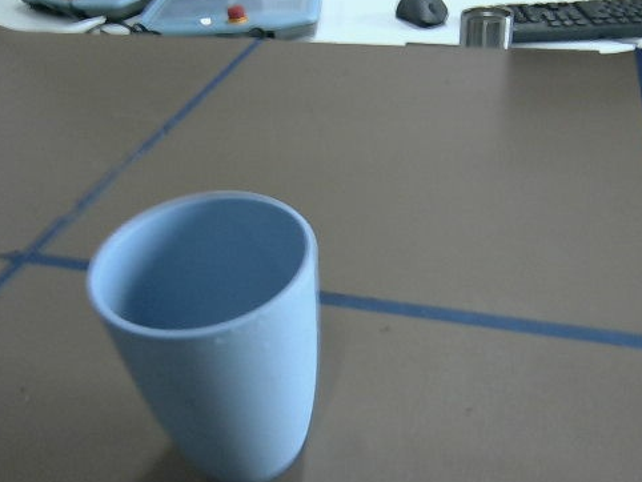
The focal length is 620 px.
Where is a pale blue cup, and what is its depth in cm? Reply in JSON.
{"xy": [203, 286], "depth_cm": 26.1}
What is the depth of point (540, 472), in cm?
26.0
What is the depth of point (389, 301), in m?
0.347
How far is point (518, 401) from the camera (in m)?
0.289
